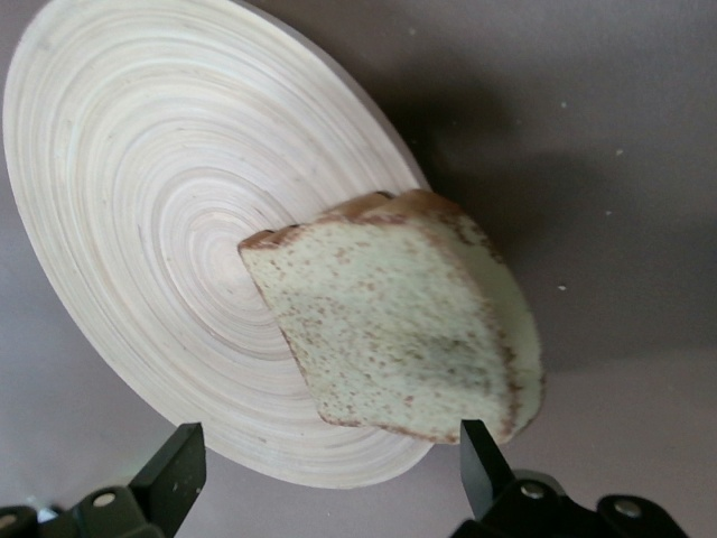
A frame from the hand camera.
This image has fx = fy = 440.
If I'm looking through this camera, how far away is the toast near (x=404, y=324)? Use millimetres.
Roughly 174 mm

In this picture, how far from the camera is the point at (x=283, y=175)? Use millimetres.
Roughly 210 mm

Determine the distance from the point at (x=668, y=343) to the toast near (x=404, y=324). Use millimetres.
Roughly 120 mm

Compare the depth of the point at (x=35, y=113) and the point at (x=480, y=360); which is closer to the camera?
The point at (x=480, y=360)

